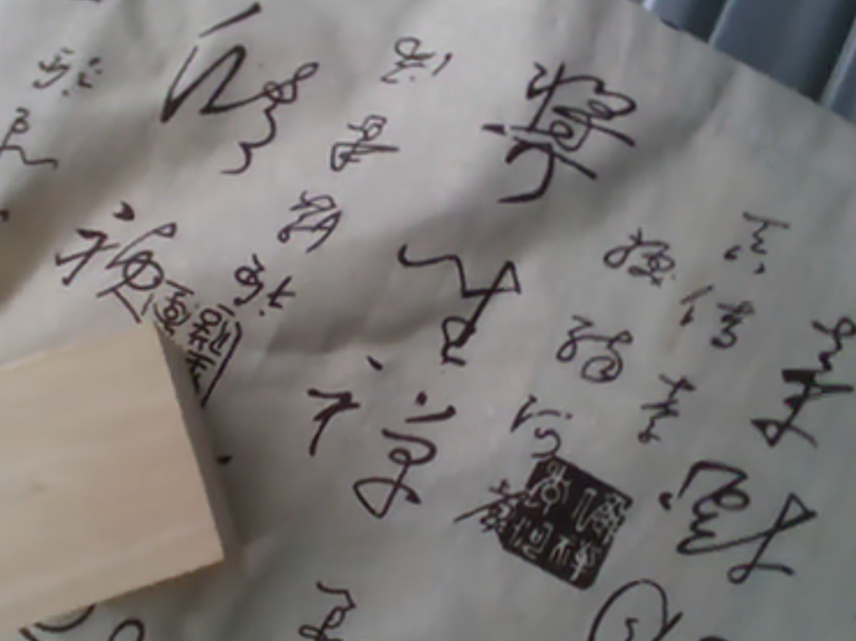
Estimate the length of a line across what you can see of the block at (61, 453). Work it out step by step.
Real size ≈ 5.8 cm
Opposite edges: (34, 356), (104, 601)
Size in pixels = √((104 − 34)² + (601 − 356)²) = 255 px
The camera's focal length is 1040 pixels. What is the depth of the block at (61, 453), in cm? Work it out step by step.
Distance = focal length × real size ÷ size in pixels = 1040 × 5.8 ÷ 255 = 23.7 cm
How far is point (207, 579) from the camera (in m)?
0.287
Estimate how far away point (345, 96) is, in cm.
30.3
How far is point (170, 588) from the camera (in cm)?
28.6
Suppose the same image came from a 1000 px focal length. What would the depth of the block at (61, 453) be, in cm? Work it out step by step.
Distance = focal length × real size ÷ size in pixels = 1000 × 5.8 ÷ 255 = 22.7 cm
